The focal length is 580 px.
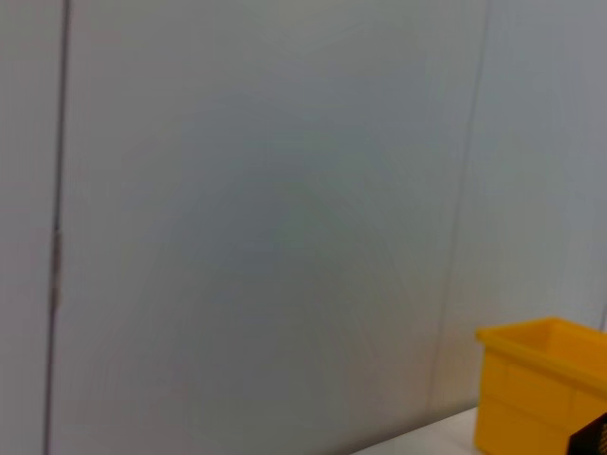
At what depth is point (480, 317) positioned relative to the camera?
652mm

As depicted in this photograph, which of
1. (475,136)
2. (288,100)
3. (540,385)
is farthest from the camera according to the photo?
(475,136)

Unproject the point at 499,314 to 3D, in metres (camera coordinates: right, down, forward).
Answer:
(0.235, 0.098, 0.677)

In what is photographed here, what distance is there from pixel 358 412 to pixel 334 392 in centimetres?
4.5

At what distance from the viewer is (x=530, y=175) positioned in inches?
26.11

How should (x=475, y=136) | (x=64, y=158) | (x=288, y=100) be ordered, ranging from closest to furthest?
(x=64, y=158)
(x=288, y=100)
(x=475, y=136)

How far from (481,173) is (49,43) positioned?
1.423 feet

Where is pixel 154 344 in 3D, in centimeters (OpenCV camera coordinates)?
(-9.8, 7.8, 39.6)

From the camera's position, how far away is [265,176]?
1.408ft

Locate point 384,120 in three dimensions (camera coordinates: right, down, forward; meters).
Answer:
(0.075, -0.094, 0.498)

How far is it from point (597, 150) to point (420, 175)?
349 mm

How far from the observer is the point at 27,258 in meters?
0.334

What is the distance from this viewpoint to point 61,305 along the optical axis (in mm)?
351

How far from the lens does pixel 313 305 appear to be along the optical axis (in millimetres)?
485

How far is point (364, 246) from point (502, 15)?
27.7 cm

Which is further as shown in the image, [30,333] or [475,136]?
[475,136]

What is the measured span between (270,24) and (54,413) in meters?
0.295

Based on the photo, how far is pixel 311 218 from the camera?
466mm

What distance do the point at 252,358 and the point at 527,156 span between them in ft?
1.309

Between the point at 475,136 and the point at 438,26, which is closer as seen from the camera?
the point at 438,26

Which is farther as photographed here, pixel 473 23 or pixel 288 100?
pixel 473 23

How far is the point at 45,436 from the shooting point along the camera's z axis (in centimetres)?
36.0

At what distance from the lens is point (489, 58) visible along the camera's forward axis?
577 mm
